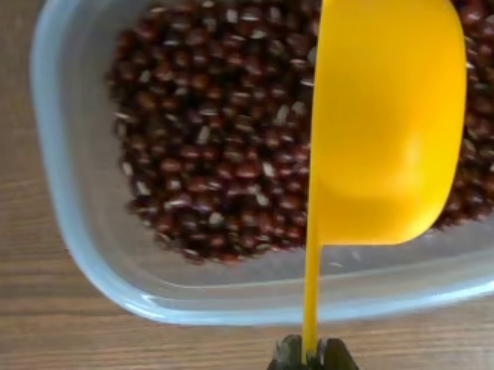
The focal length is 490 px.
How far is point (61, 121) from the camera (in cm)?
14.9
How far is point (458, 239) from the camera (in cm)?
16.3
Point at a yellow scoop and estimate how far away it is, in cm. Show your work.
Pixel: (391, 52)
Endpoints: (311, 161), (453, 171)
Size in pixels = sqrt((453 - 311)**2 + (171 - 161)**2) = 142 px
Actual size ~ 3.1 cm
Depth = focal length * actual size / size in pixels = 490 * 3.1 / 142 = 10.7 cm
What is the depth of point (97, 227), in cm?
15.4
